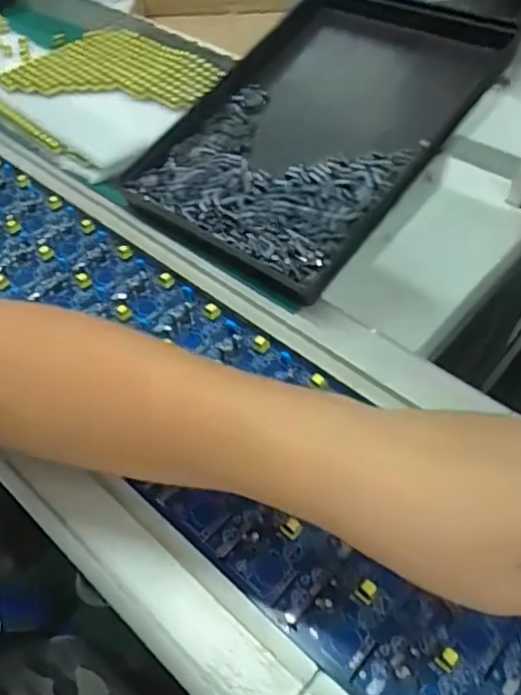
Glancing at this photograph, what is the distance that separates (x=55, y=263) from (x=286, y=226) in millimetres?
188

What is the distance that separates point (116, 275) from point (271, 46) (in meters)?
0.268

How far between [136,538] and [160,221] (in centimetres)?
25.3

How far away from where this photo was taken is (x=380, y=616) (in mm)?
285

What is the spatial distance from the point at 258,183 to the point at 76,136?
17.8 centimetres

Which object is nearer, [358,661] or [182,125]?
[358,661]

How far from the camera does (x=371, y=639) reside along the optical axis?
0.279 metres

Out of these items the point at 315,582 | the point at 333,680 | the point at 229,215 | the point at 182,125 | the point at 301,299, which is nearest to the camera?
the point at 333,680

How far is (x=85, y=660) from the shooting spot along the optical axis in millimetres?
428

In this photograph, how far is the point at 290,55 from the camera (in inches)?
20.74

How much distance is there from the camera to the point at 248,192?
44.9cm

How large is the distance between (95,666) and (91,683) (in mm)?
17

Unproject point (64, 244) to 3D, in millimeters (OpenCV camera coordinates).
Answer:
(-164, -86, 464)

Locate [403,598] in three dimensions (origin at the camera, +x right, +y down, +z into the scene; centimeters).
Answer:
(7.3, 13.0, 29.2)

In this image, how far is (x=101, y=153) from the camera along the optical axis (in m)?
0.485

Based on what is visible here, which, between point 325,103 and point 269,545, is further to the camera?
point 325,103

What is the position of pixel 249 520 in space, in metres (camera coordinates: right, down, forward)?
(-0.007, 0.099, 0.318)

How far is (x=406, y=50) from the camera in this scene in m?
0.496

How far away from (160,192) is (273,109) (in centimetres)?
13.0

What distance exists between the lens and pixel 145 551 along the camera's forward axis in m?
0.298

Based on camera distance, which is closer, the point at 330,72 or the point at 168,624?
the point at 168,624

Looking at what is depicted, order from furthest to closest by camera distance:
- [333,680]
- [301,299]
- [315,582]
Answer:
[301,299] → [315,582] → [333,680]

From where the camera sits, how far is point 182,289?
427 millimetres
